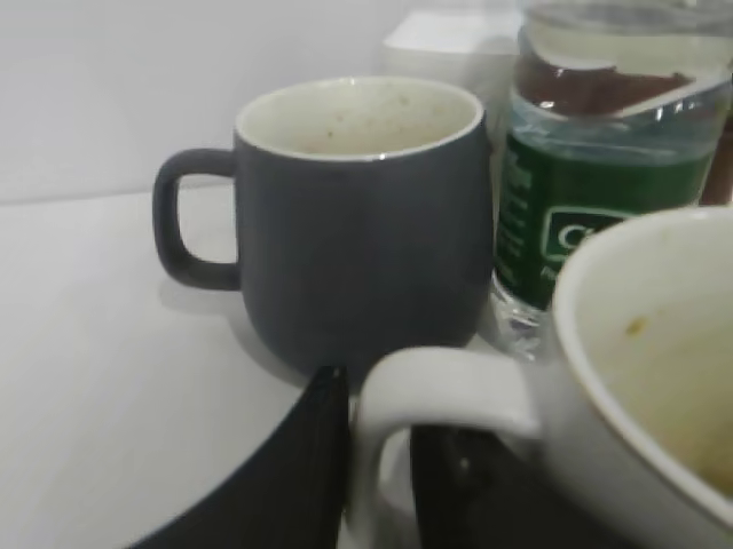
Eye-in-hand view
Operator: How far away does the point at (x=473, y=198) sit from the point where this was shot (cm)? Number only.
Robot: 16.8
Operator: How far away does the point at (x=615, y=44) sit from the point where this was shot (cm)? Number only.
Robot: 13.9
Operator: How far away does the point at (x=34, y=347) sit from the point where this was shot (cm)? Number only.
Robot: 21.5
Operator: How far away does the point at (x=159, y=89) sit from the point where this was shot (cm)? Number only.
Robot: 31.2
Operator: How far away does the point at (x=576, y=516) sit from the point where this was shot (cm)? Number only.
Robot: 6.8
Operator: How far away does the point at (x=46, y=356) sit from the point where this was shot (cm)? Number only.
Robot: 21.0
